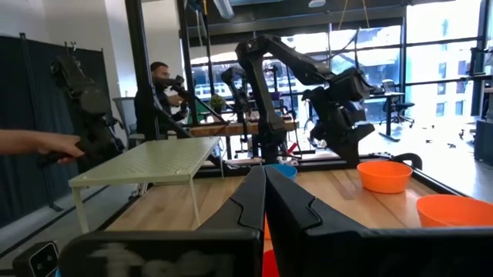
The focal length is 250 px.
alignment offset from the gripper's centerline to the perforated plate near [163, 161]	left: 6.8 inches and down: 6.4 inches
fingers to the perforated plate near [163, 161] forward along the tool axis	14.0 inches
